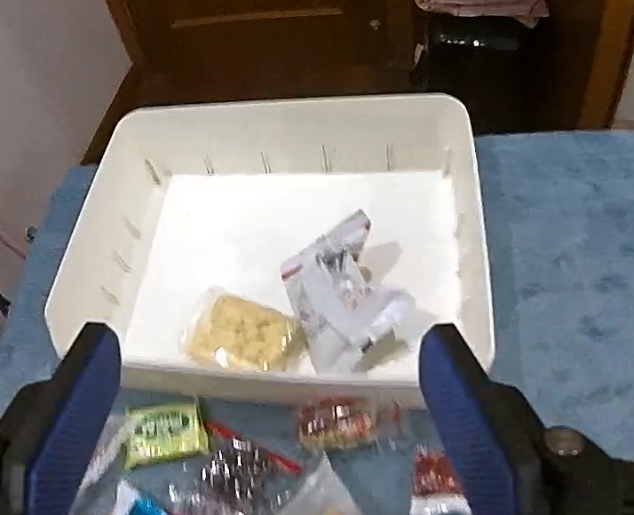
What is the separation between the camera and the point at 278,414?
1.288ft

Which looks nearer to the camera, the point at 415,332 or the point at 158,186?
the point at 415,332

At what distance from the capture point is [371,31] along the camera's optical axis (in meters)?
1.49

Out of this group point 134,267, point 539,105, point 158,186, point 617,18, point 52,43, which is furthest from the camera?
point 52,43

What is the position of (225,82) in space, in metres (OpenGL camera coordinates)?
(-0.289, 0.554, -1.638)

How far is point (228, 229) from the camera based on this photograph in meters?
0.49

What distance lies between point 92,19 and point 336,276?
140.5cm

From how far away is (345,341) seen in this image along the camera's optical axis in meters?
0.38

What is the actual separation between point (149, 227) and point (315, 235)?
0.16 meters

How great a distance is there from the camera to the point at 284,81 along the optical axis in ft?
5.26

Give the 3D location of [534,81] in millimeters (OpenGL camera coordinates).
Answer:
(488, 374, -1088)

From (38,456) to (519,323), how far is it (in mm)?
388

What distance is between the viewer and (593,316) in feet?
1.30

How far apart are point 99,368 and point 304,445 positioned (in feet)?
0.88

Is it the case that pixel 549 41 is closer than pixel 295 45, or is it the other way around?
pixel 549 41

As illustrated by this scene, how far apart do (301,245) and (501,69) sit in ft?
2.67

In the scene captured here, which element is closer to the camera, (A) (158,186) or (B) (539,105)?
(A) (158,186)

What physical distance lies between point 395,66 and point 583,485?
164.0 cm

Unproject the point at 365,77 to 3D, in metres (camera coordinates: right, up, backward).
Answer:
(0.152, 0.539, -1.573)

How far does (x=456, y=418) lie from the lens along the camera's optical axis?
0.10 metres

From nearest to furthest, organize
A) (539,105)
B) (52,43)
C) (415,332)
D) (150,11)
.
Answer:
1. (415,332)
2. (539,105)
3. (52,43)
4. (150,11)

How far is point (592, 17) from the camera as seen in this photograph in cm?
73.6

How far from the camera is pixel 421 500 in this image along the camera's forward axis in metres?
0.34
